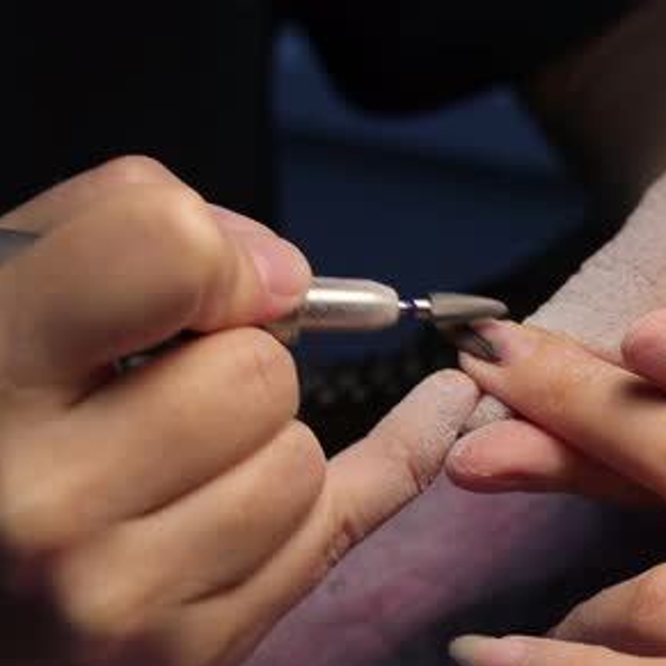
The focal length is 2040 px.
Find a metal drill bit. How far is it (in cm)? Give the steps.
Pixel: (452, 307)
Endpoints: (399, 307), (504, 307)
Span in pixels = 504 - 399 = 105 px
Actual span ≈ 1.9 cm
Distance = focal length × actual span / span in pixels = 2040 × 1.9 / 105 = 36.9 cm
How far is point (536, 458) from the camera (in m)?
0.370
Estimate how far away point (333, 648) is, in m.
0.384
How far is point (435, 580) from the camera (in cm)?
39.7
